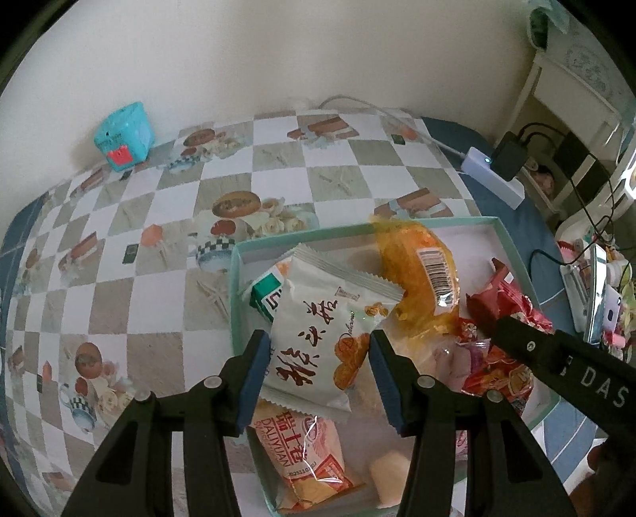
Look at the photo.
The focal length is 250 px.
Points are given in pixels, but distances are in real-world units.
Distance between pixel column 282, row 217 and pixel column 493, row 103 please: Approximately 54 centimeters
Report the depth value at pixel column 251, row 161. Approximately 28 centimeters
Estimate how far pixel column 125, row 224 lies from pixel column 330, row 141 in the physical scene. Approximately 29 centimeters
